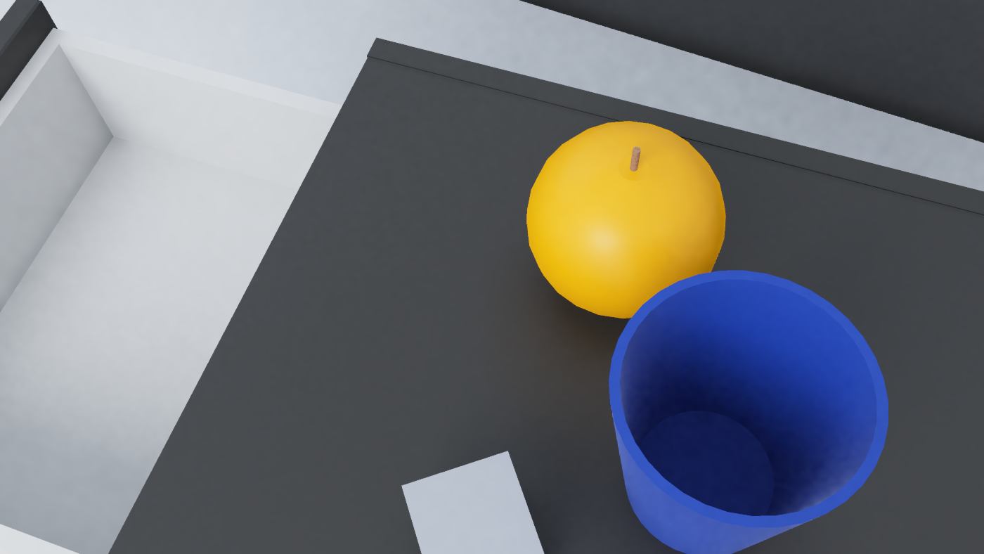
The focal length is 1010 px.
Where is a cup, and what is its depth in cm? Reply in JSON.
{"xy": [742, 410], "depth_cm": 34.0}
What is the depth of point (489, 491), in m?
0.307
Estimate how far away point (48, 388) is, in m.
0.477
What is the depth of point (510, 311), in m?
0.374
